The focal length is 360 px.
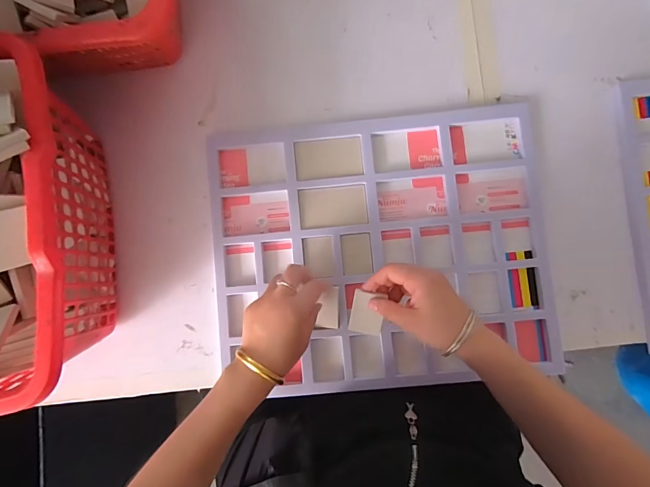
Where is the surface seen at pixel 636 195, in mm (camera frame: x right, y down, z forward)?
(399, -62, 457)

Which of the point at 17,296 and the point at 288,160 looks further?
the point at 288,160

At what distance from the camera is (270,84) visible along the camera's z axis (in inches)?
19.80

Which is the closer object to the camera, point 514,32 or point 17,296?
point 17,296

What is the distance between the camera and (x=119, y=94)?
49.3 cm

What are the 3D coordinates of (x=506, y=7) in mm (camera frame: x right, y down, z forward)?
(242, -315, 477)

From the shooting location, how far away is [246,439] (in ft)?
1.63

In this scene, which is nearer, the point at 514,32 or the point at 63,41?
the point at 63,41

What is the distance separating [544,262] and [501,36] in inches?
11.99

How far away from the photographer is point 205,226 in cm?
49.0

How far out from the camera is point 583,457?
311 mm

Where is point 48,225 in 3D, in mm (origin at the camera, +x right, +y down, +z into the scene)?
(-247, -16, 320)

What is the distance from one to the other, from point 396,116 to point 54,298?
0.45m

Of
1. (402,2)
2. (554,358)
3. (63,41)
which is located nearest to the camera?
(63,41)

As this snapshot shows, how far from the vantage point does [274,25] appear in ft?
1.64

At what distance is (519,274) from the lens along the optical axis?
18.30 inches

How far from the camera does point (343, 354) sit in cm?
45.7

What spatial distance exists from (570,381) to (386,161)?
3.716 ft

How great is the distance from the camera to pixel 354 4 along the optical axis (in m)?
0.49

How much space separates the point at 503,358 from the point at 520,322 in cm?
14.6

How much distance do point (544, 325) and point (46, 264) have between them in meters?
0.54

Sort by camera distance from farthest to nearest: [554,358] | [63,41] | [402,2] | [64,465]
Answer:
1. [64,465]
2. [402,2]
3. [554,358]
4. [63,41]

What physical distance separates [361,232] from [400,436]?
242 mm
